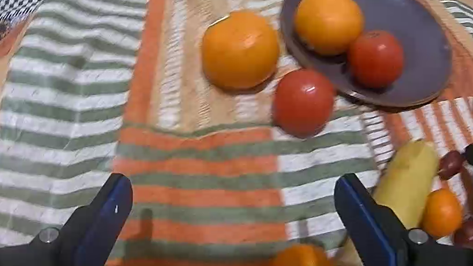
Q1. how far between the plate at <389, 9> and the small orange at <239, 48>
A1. Roughly 20.7cm in a straight line.

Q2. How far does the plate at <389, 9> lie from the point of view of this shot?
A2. Its depth is about 28.9cm.

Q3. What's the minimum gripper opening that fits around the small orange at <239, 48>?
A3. That'd be about 6.1cm.

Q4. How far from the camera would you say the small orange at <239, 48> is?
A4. Close to 21.0cm.

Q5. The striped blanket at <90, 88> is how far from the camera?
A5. About 22.1cm.

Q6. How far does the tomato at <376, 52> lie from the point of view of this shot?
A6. Close to 20.5cm.

